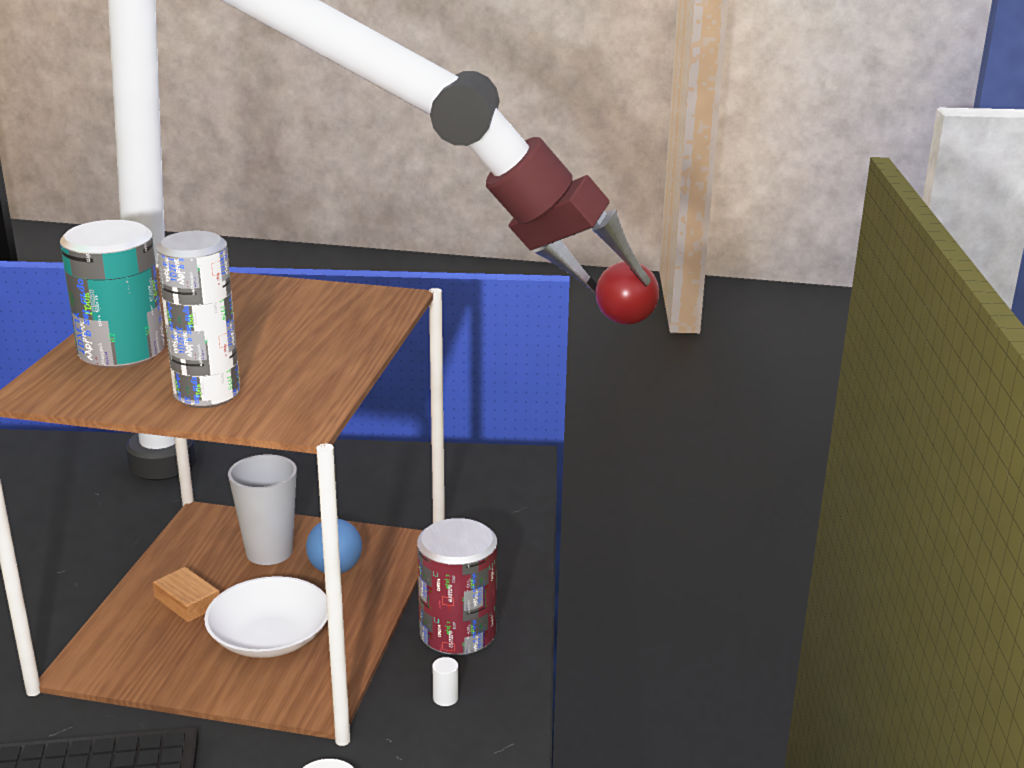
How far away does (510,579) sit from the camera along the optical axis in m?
1.304

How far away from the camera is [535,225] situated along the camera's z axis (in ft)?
4.238

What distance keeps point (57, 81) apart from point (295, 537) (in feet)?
10.415

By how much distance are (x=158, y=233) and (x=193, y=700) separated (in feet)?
1.684

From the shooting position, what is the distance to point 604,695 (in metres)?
2.153

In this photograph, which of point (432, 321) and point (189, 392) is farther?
point (432, 321)

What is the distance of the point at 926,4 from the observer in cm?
345.7

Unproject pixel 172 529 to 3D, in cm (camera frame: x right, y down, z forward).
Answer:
(-36.7, 15.7, 136.9)

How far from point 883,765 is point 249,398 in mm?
734

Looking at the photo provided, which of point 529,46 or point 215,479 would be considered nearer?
point 215,479

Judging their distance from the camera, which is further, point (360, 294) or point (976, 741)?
point (360, 294)

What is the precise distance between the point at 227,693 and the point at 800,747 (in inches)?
34.07

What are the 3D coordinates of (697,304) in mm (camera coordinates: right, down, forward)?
(508, -218, 3471)

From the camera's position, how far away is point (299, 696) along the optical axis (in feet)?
3.703

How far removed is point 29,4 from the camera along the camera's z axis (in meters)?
3.963

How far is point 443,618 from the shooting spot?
117.2cm

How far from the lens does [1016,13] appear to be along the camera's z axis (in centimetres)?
309.3

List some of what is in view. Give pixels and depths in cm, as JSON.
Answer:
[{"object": "block", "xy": [185, 593], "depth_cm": 123.0}, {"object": "cylinder", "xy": [445, 681], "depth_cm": 111.6}]
